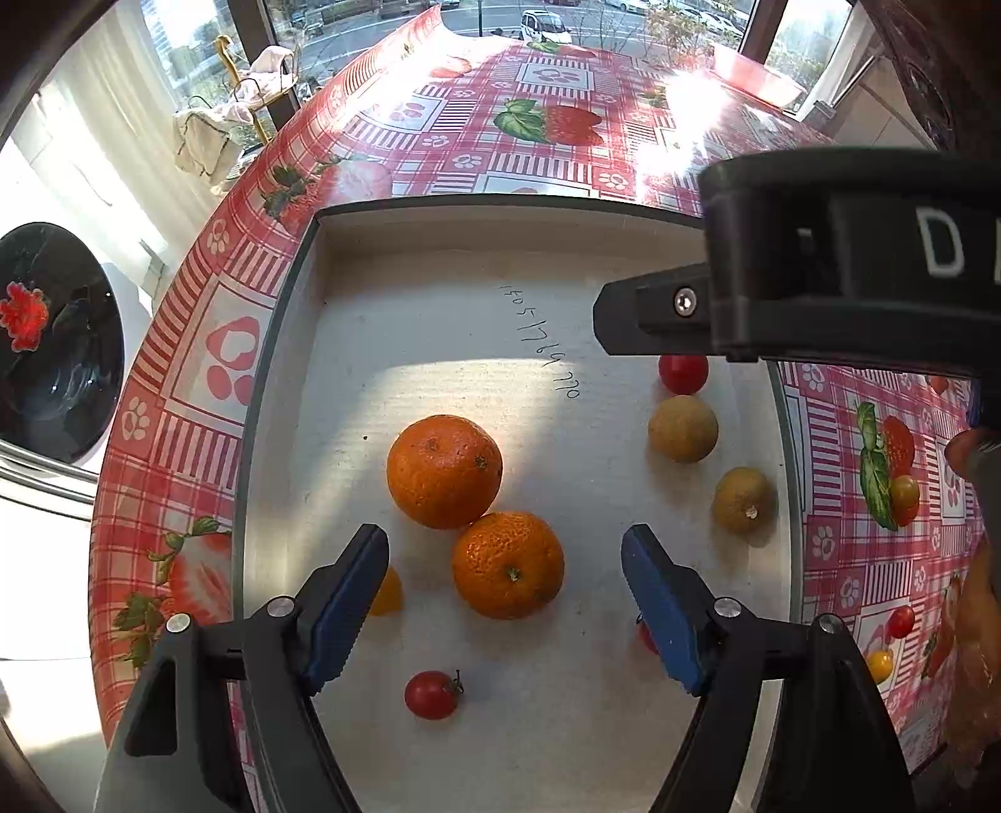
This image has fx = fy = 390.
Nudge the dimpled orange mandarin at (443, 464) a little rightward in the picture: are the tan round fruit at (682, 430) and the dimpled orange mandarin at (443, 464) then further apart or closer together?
closer together
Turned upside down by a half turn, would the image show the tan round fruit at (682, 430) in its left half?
yes
